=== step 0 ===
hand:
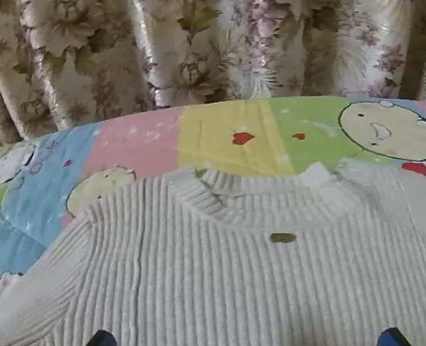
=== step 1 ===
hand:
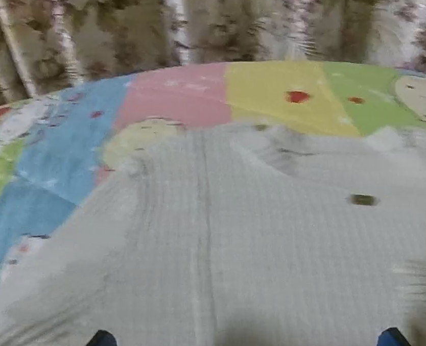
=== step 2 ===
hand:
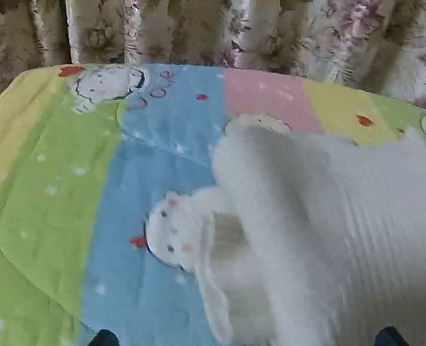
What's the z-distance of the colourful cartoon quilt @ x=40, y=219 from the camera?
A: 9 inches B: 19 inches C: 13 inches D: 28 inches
A
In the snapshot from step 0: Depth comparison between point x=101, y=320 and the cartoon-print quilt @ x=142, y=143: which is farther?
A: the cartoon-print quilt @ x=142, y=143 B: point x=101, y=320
A
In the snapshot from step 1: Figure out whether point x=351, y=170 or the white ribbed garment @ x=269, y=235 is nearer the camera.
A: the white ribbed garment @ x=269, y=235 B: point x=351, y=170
A
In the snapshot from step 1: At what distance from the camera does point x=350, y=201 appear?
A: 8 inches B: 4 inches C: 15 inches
A
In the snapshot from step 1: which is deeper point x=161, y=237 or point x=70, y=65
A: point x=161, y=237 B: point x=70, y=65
B
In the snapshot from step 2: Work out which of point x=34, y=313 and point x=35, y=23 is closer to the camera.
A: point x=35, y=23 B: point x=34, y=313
B
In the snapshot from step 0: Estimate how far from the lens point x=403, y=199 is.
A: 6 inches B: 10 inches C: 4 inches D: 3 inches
B
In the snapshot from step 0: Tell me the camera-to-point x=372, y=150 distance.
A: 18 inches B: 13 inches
B
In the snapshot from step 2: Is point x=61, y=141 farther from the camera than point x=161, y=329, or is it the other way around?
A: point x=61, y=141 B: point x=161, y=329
A
